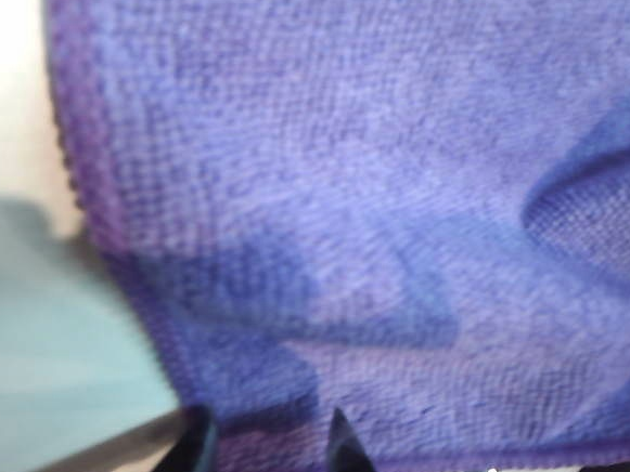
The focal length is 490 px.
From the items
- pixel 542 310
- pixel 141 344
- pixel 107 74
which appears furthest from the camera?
pixel 542 310

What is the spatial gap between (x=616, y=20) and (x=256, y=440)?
0.119 metres

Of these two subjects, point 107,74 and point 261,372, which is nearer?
point 107,74

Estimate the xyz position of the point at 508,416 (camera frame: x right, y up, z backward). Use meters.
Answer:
(0.049, -0.045, -0.125)

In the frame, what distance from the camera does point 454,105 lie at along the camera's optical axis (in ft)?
0.303

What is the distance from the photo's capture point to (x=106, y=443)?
3.71 inches

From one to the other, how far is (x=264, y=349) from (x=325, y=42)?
5.9 centimetres

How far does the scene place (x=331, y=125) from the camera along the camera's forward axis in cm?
8.0

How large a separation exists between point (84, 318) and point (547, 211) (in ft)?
0.353

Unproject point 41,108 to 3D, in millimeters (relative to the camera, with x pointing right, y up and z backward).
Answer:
(-34, 16, -61)

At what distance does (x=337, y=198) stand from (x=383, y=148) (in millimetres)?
12

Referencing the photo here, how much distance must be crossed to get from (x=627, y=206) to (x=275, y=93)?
0.099m

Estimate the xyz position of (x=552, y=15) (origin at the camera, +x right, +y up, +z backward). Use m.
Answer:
(0.045, 0.042, -0.093)

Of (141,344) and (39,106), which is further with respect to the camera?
(141,344)

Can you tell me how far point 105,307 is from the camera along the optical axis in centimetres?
7.9

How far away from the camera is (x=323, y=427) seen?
11.5 centimetres

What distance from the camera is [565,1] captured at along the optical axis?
0.093m

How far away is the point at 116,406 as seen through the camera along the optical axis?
0.298ft

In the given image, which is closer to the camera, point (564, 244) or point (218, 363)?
point (218, 363)

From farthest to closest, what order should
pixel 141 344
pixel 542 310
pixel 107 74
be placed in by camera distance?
pixel 542 310 → pixel 141 344 → pixel 107 74

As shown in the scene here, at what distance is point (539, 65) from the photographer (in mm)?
100

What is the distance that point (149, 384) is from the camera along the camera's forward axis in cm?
9.3

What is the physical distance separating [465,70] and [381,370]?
0.221 ft
